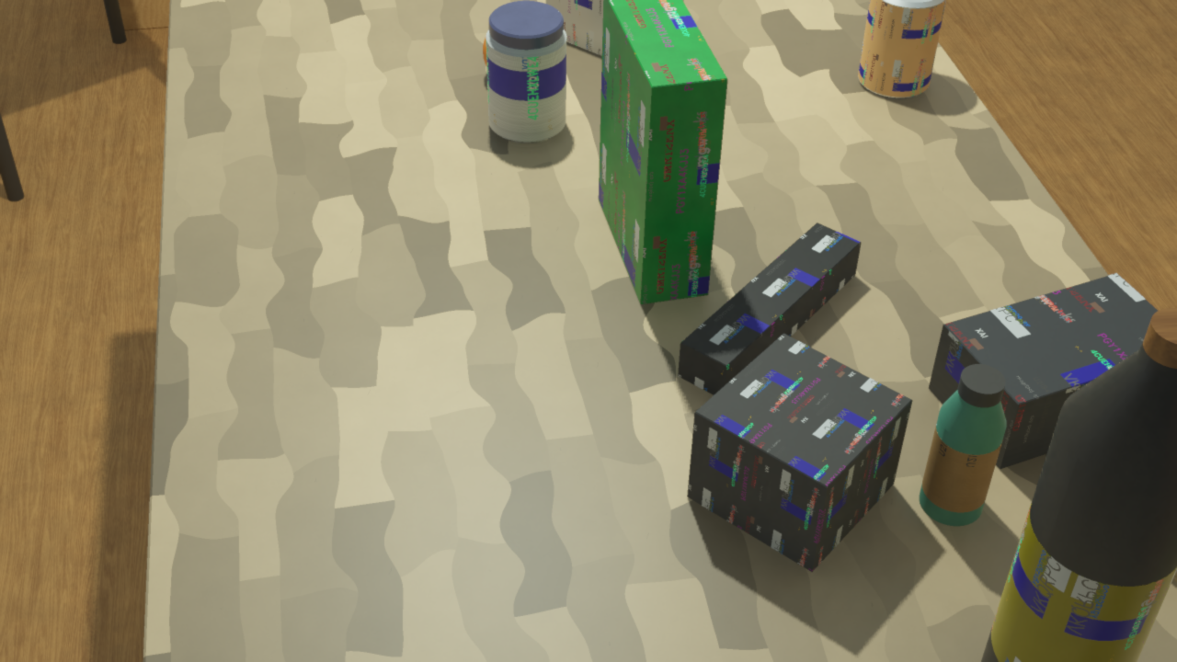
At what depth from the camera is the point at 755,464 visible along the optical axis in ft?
3.314

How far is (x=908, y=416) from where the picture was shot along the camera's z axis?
104.6 cm

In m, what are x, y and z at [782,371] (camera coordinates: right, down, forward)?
(0.140, 0.029, 1.057)

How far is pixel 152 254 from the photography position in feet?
7.957

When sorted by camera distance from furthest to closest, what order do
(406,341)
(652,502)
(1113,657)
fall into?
(406,341)
(652,502)
(1113,657)

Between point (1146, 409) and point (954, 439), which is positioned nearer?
point (1146, 409)

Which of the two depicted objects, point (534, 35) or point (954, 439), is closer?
point (954, 439)

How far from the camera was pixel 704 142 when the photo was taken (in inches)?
45.32

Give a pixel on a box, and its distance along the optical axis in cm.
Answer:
(796, 450), 99.8 cm

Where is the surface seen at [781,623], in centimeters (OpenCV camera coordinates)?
(13.1, 19.9, 99.6)

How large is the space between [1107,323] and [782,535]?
321mm

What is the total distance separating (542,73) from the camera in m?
1.375

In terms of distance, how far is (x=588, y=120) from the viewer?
146.2 centimetres

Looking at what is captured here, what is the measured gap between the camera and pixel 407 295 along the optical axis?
1252 mm

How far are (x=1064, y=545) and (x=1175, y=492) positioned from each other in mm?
77

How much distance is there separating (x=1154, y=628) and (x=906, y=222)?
46.7 centimetres

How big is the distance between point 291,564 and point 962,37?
2.338m

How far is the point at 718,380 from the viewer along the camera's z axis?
3.775ft
